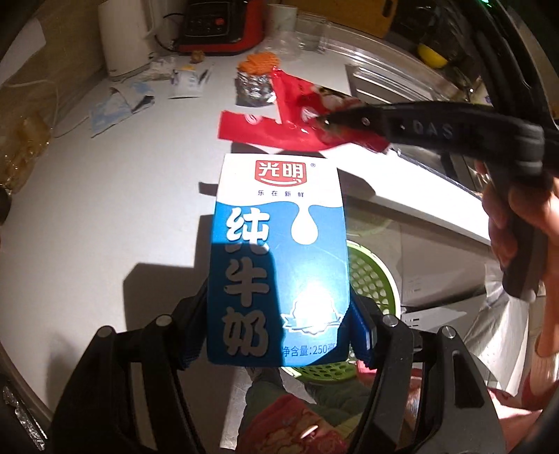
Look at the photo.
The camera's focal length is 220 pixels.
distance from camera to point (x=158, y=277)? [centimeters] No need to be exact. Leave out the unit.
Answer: 18
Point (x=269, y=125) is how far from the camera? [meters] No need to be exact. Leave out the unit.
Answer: 0.13
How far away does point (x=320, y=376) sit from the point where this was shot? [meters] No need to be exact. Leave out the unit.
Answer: 0.30
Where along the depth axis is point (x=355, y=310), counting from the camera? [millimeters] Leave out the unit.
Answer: 84
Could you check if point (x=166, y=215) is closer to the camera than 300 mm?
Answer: Yes.
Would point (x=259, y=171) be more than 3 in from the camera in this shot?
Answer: Yes.
